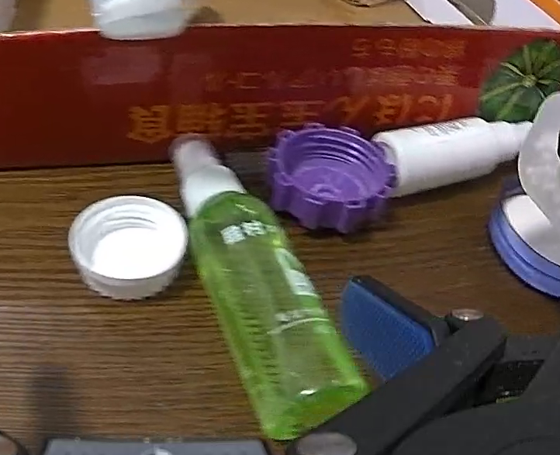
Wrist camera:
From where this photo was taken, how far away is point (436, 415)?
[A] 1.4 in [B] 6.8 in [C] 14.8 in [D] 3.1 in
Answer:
[D]
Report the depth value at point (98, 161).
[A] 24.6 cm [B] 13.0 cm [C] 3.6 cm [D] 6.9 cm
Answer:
[A]
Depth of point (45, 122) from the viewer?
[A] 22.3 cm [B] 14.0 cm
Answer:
[A]
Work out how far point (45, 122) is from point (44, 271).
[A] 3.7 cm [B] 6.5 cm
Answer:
[B]
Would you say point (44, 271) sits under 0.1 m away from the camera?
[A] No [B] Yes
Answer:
[A]
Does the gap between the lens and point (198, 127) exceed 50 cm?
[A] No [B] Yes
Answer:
[A]
